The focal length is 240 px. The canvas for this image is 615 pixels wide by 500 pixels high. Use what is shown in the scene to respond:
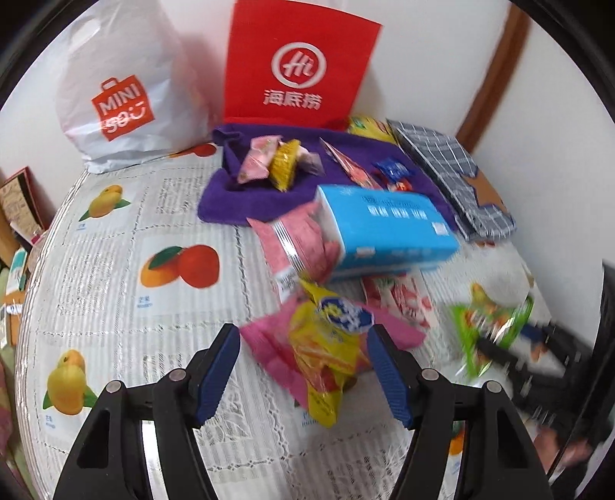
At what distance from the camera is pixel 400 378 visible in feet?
0.237

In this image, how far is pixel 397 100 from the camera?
1.480ft

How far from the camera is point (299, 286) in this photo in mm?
191

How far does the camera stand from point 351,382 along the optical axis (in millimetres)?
174

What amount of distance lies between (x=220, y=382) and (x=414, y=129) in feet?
2.022

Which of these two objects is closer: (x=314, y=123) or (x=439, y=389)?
(x=439, y=389)

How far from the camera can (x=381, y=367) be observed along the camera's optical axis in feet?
0.298

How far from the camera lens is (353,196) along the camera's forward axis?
22.3 centimetres

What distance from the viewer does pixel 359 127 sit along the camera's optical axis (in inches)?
16.21

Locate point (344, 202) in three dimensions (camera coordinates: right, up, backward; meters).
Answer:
(0.039, 0.062, -0.216)

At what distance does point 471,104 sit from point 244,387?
34.22 inches

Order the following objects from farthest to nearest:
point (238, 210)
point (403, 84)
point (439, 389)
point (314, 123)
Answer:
point (403, 84), point (314, 123), point (238, 210), point (439, 389)

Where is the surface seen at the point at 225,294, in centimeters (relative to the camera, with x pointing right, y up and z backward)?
(-7.0, -2.4, -20.4)

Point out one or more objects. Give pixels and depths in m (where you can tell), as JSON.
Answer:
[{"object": "white plastic shopping bag", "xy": [123, 89]}, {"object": "pink striped packet", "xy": [300, 246], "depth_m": 0.191}, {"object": "red paper bag", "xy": [300, 65], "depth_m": 0.270}, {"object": "yellow snack packet", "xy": [327, 346], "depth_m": 0.136}, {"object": "purple cloth", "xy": [238, 192]}]

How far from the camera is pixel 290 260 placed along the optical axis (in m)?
0.192

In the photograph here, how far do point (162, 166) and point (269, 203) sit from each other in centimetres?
20.9

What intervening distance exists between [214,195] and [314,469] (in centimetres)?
26.8

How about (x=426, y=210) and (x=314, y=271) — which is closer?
(x=314, y=271)
